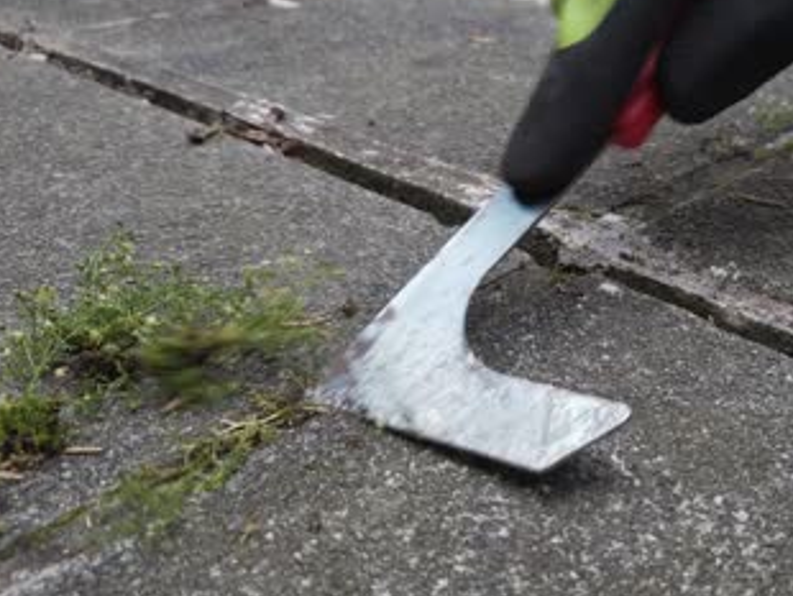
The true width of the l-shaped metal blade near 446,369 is 9.1 centimeters.
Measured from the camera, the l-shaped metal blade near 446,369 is 58.0 centimeters away.
